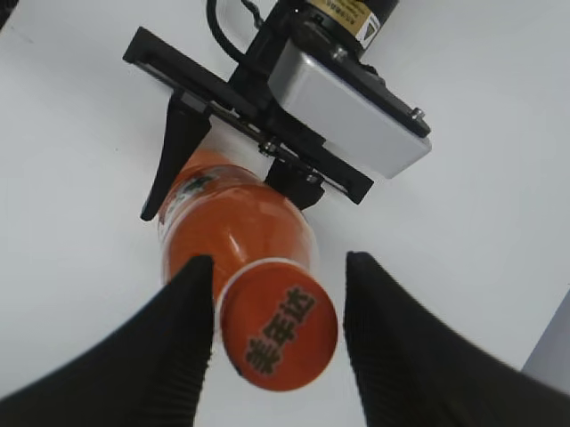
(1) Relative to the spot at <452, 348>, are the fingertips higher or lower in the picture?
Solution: Higher.
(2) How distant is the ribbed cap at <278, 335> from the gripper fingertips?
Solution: ~0.018 m.
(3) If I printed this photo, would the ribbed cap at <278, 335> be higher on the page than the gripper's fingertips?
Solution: No.
